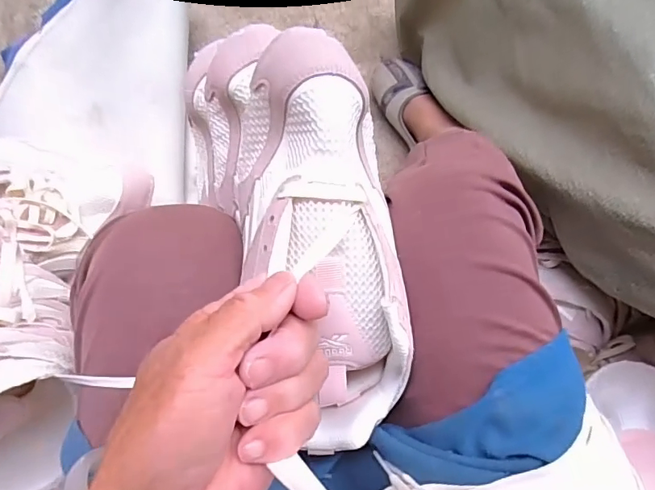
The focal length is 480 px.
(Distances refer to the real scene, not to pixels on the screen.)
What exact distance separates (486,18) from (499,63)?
0.055 m

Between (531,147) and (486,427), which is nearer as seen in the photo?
(486,427)

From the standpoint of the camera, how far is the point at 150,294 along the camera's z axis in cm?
26.9

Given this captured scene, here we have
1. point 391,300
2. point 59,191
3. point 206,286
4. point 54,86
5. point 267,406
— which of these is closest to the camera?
point 267,406

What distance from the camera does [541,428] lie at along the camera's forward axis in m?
0.257

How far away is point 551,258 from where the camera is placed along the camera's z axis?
0.578 metres

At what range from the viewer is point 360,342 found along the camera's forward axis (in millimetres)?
260

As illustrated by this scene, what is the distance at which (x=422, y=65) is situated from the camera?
0.692 m

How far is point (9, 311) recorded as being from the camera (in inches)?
12.86

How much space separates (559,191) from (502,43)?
0.199 meters

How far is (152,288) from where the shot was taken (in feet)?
0.882

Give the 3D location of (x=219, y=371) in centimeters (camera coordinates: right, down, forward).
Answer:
(-4.0, 4.6, 17.7)

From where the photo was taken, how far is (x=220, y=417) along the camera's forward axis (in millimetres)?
177

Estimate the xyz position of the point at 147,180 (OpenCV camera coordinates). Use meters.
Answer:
(-0.192, -0.069, 0.514)

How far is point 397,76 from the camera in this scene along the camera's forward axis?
0.711 m

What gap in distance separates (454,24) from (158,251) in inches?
20.10

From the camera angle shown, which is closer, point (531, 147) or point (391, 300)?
point (391, 300)

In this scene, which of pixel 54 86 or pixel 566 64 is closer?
pixel 566 64

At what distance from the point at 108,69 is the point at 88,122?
0.087m

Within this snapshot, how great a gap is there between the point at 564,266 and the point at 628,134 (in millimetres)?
177

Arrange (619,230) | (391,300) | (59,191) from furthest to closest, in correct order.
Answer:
(59,191) > (619,230) > (391,300)

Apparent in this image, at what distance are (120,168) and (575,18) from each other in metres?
0.491

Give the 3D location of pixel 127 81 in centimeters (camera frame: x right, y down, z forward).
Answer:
(-27.8, -22.8, 67.3)
